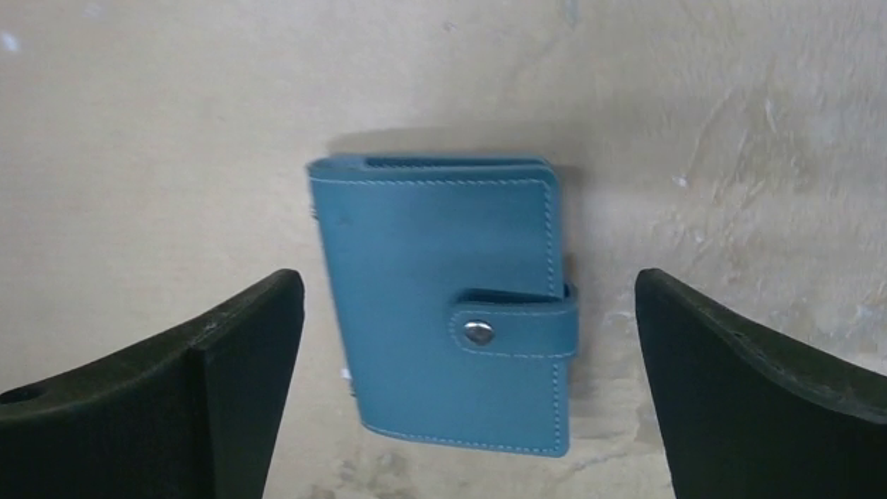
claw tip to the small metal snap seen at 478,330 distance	0.05 m.
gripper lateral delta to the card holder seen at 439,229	Left by 0.01 m.
